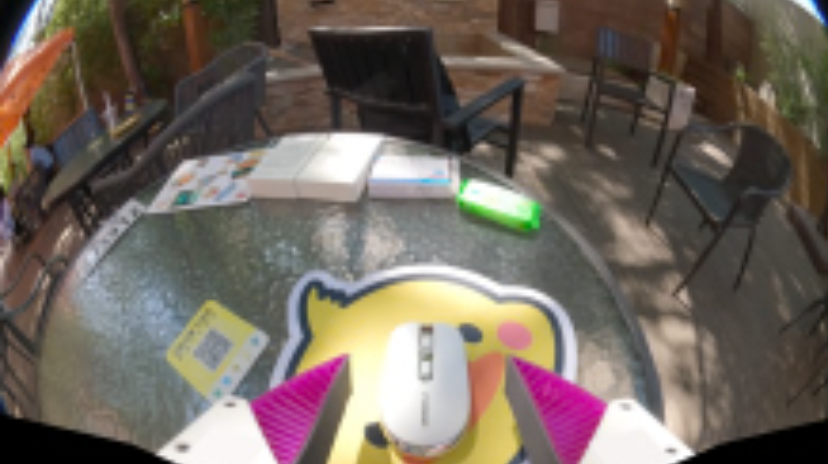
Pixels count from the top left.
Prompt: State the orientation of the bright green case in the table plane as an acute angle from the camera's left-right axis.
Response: 32°.

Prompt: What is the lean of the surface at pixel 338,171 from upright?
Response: 87°.

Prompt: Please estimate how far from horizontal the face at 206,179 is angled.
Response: 1°.

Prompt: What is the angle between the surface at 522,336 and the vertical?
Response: 89°.

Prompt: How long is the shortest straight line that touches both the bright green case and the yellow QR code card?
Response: 23.4 cm.

